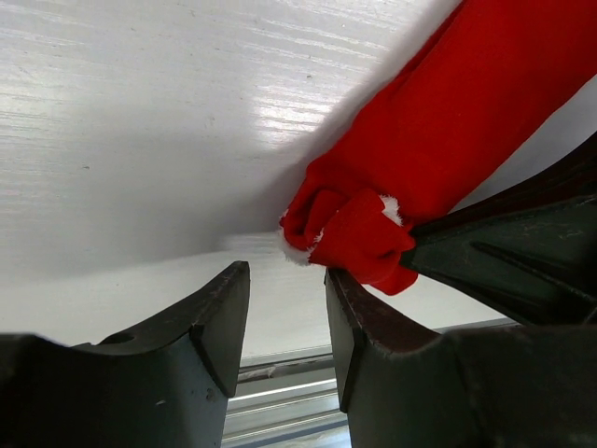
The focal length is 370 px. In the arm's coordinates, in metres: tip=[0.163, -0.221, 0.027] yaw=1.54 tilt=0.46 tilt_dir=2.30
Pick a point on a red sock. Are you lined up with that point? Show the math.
Red sock: pixel (505, 61)
Spot straight below the gripper: (272, 240)
Gap right in the image ~ 0.099 m
Gap up in the image ~ 0.072 m
Image right, in the arm's axes = (cos(yaw), sin(yaw)) = (cos(1.54), sin(1.54)) = (0.031, 1.000)
Image up, in the arm's axes = (-sin(yaw), cos(yaw)) = (-1.000, 0.031)
Move = gap right * image right + gap up * image up = 0.099 * (0.031, 1.000) + 0.072 * (-1.000, 0.031) = (-0.069, 0.101) m
New position = tip + move = (0.163, -0.221) + (-0.069, 0.101) = (0.094, -0.120) m
Distance to move = sqrt((-0.069)**2 + 0.101**2) = 0.122 m
Lined up (within 0.02 m)? 0.122 >= 0.02, so no
